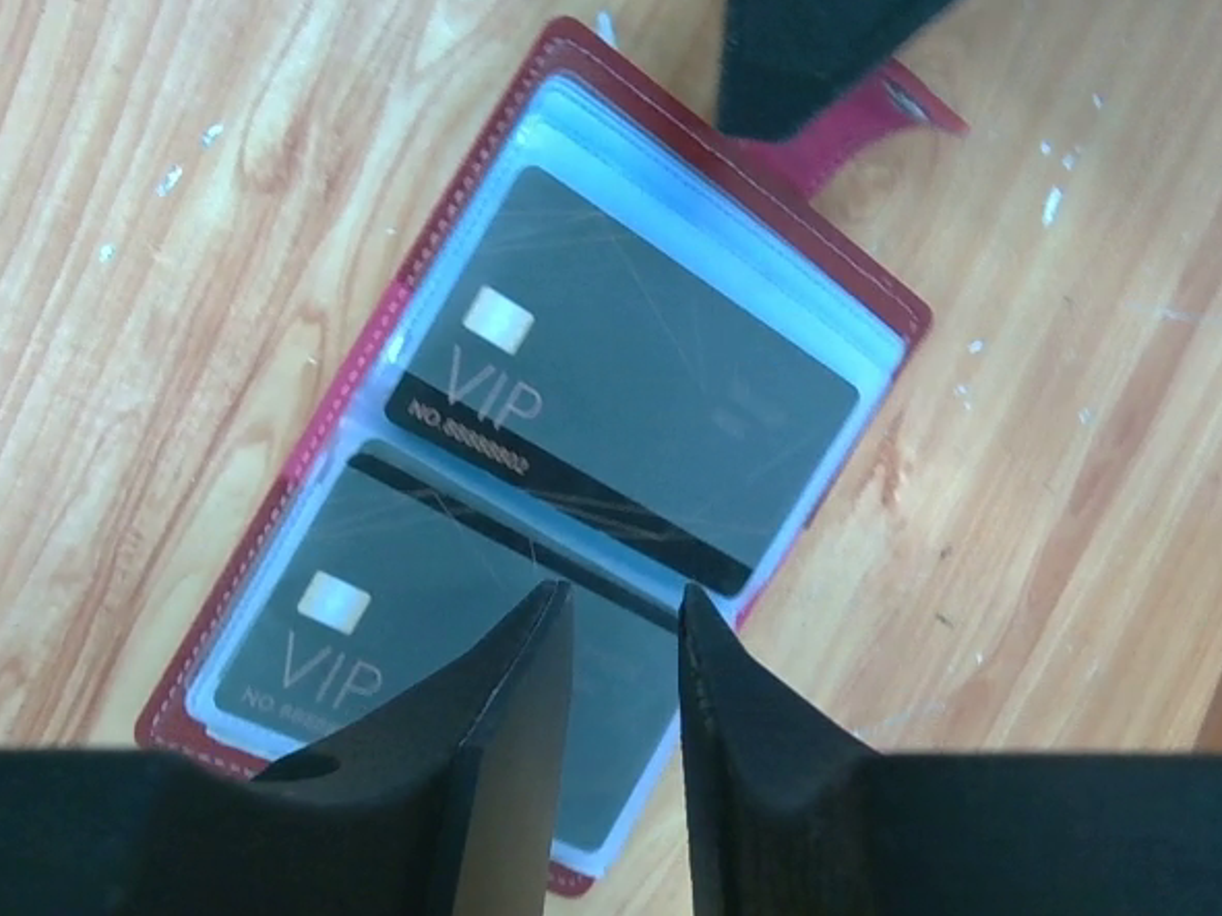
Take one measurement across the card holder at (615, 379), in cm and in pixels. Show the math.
Actual size ≈ 9.7 cm
Opposite edges: (339, 370), (745, 609)
Apparent size = √((745 - 339)² + (609 - 370)²) = 471 px
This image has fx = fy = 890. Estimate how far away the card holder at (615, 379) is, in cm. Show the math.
Distance from the camera = focal length × actual size / apparent size = 890 × 9.7 / 471 = 18.3 cm
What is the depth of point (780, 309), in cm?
18.3
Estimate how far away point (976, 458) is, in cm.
22.1
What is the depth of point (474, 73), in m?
0.17
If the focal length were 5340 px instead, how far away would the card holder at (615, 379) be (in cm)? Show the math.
Distance from the camera = focal length × actual size / apparent size = 5340 × 9.7 / 471 = 110.0 cm
